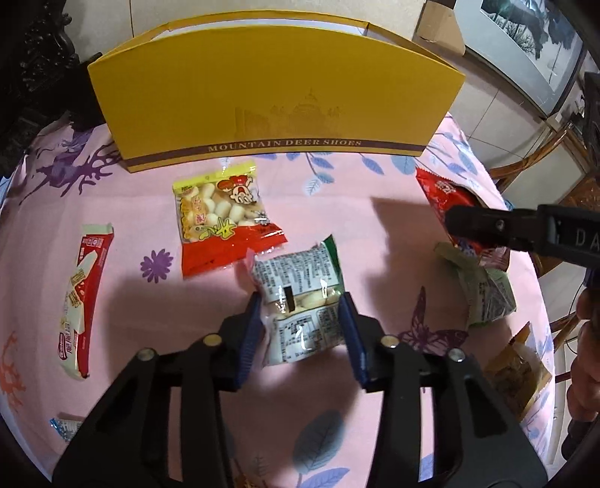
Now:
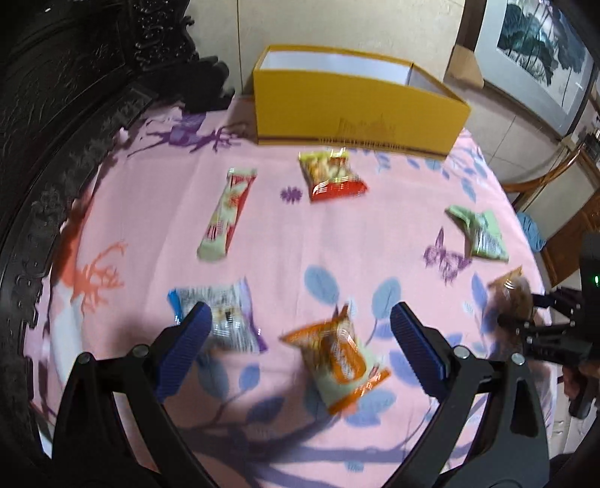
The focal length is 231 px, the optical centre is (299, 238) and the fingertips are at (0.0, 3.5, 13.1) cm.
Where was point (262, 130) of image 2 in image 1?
[124, 152]
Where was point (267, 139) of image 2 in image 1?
[137, 161]
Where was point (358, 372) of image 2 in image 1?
out of view
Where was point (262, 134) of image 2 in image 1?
[126, 157]
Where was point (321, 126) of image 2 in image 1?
[206, 129]
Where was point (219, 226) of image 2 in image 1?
[67, 336]
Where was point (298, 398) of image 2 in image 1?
out of view
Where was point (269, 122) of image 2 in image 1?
[129, 138]
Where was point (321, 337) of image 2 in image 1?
out of view
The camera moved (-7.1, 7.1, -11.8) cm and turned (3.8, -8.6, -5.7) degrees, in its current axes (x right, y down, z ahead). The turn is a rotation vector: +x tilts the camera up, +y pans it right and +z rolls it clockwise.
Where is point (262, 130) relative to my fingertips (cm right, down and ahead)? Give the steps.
Same point in image 1: (124, 152)
Lens distortion: too large to triangulate
Estimated depth: about 29.8 cm
Right of the camera: about -5.3 cm
Down from the camera: about -15.2 cm
From the fingertips = (right, down, depth) - fingertips = (-5.3, -15.2, 29.8) - (0.0, 3.5, 13.1) = (-5.3, -18.7, 16.7) cm
If I closed now, would that point be between the fingertips? no
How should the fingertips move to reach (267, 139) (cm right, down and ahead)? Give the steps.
Same point in image 1: (137, 161)
Lens distortion: too large to triangulate
Estimated depth: about 31.0 cm
Right of the camera: about -4.6 cm
Down from the camera: about -14.4 cm
From the fingertips = (right, down, depth) - fingertips = (-4.6, -14.4, 31.0) - (0.0, 3.5, 13.1) = (-4.6, -17.9, 17.9) cm
If I closed now, would that point be between the fingertips? no
